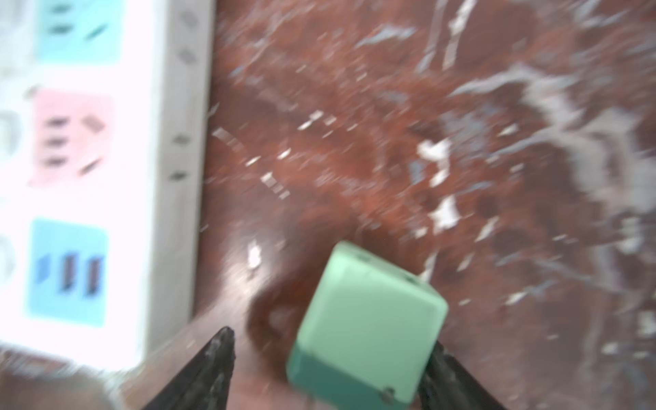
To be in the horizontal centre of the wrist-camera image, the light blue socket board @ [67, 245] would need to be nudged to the right.
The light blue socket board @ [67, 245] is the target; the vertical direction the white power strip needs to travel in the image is down.
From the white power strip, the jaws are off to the right as seen in the photo.
